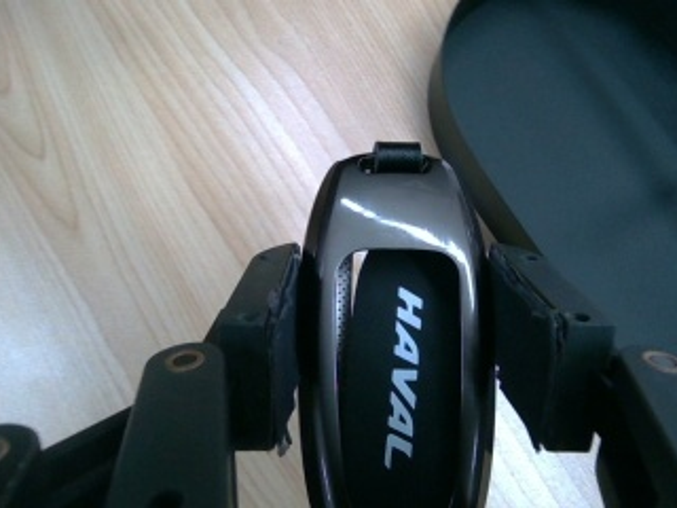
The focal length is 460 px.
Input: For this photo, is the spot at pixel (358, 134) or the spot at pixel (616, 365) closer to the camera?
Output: the spot at pixel (616, 365)
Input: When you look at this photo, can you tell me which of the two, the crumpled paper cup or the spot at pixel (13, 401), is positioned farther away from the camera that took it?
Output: not in frame
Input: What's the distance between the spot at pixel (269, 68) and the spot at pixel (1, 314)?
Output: 16.7 cm
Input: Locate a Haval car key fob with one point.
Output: (398, 327)
